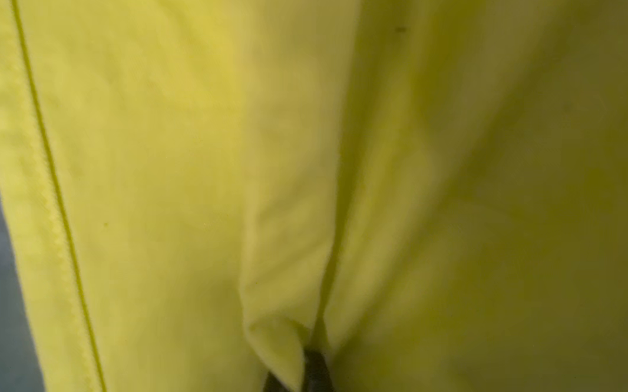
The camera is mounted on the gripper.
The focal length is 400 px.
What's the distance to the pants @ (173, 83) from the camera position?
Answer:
7.7 cm
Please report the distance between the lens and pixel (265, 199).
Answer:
8.5 cm
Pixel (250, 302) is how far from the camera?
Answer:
8.9 cm
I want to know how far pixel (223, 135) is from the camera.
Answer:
8.2 cm
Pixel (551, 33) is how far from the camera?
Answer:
8.9 cm
